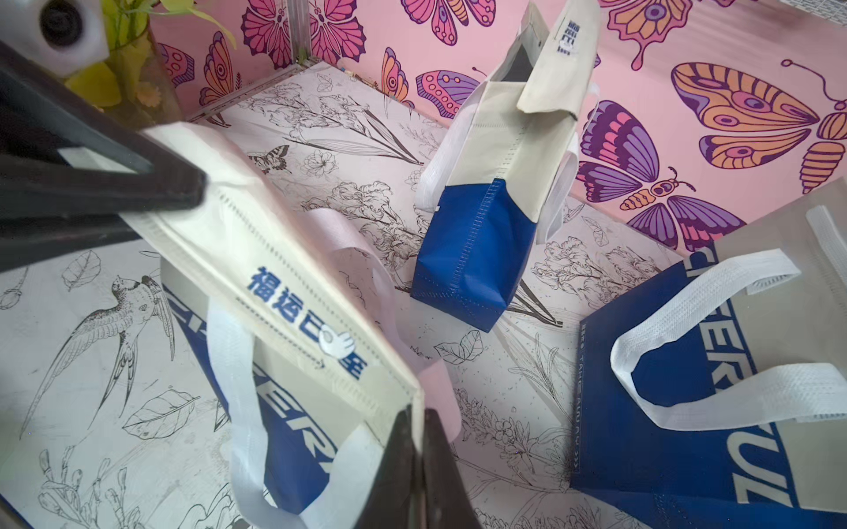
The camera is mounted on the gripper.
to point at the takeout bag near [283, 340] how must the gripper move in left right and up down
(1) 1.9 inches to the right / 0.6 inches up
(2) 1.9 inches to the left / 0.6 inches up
2

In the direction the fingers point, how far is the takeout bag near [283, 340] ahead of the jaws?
0.8 inches

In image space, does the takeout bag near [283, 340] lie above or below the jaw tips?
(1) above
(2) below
1

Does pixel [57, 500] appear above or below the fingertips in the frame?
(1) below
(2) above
1

